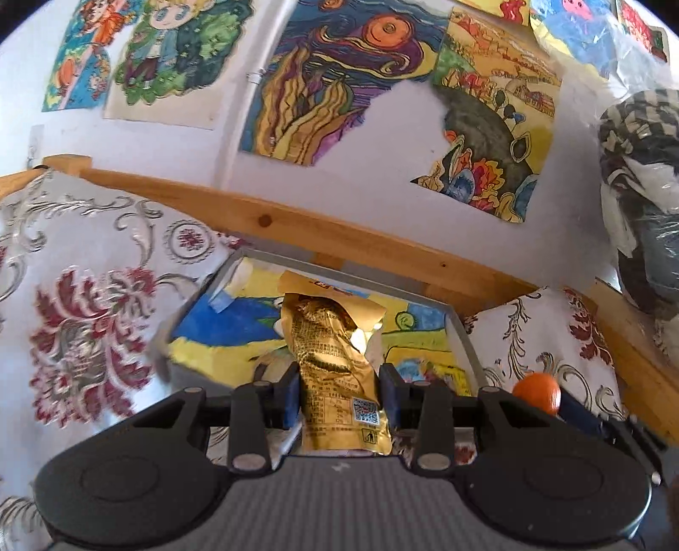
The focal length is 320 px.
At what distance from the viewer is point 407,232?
53.9 cm

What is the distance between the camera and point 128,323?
26.5 centimetres

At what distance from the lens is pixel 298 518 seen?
0.044 metres

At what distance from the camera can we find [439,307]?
20.14 inches

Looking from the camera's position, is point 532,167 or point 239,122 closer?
point 239,122

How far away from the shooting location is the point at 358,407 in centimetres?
13.0

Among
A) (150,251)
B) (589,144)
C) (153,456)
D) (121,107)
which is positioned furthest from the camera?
(589,144)

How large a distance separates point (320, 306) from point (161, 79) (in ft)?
1.809

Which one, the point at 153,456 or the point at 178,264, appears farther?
the point at 178,264

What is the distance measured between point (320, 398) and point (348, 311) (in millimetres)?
49

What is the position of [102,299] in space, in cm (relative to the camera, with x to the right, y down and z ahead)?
(-25.1, 0.5, 25.8)

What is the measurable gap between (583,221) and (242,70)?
2.420ft

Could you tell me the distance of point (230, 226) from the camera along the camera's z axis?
1.478 ft

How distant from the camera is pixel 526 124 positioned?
1.478 ft

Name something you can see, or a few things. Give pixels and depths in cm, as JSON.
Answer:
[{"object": "gold snack packet", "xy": [340, 373], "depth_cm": 13.9}, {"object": "grey tray", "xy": [461, 335], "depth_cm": 45.6}, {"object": "floral cloth", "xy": [85, 331], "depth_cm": 23.2}, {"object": "wooden rail", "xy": [297, 229], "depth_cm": 46.1}, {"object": "orange", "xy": [537, 392], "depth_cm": 16.5}]

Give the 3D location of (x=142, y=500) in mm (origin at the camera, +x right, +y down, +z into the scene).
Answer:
(-37, 39, 40)

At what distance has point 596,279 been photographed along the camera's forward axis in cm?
54.0

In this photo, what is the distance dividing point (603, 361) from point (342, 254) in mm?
422
